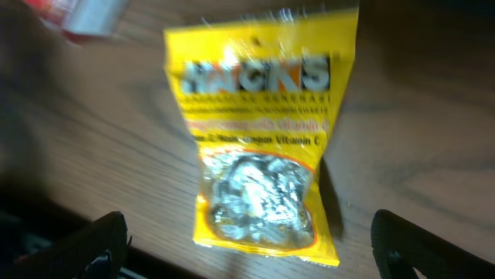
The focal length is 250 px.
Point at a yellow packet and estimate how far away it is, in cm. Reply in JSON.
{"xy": [258, 73], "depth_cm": 13.8}
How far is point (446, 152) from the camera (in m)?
0.150
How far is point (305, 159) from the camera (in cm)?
13.7
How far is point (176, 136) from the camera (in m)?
0.200
